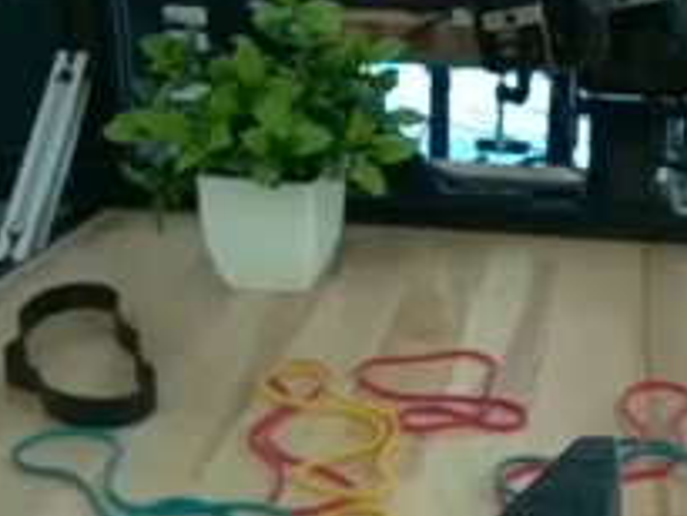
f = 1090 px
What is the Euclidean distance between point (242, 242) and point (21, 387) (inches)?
6.0

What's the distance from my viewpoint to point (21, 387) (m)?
0.548

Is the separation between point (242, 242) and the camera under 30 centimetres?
No.

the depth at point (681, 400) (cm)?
50.6

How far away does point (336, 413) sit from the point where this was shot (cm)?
51.2

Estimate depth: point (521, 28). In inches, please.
22.9

